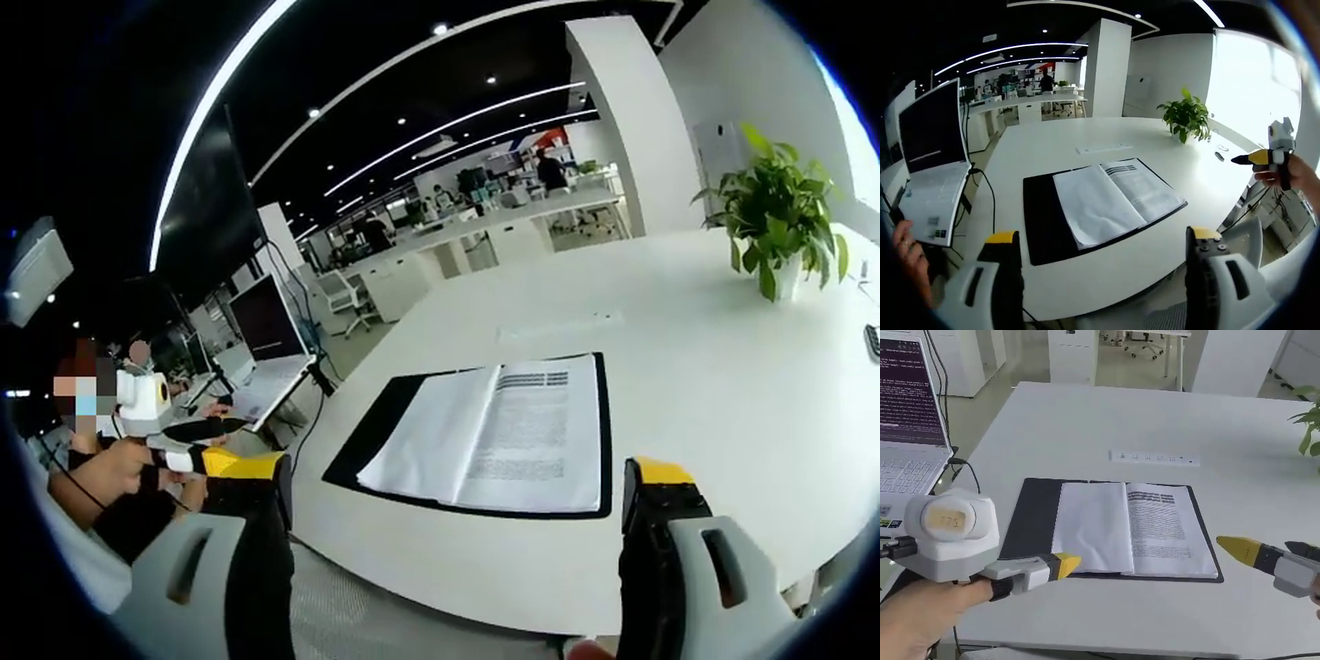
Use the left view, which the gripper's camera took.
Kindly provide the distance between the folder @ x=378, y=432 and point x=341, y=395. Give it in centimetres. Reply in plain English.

A straight line from the folder @ x=378, y=432 to point x=341, y=395 would be 25.2 centimetres long.

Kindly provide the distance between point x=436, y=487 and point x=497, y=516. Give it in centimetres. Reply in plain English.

A straight line from point x=436, y=487 to point x=497, y=516 would be 10.1 centimetres long.

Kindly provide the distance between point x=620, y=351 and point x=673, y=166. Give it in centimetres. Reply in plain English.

A straight line from point x=620, y=351 to point x=673, y=166 would be 269.1 centimetres long.

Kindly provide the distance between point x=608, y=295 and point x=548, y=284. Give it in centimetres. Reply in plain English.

A straight line from point x=608, y=295 to point x=548, y=284 would be 23.6 centimetres long.

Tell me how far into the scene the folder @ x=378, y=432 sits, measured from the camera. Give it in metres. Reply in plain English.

Relative to the camera, the folder @ x=378, y=432 sits at a depth of 0.544 metres.

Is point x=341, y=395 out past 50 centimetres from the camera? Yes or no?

Yes

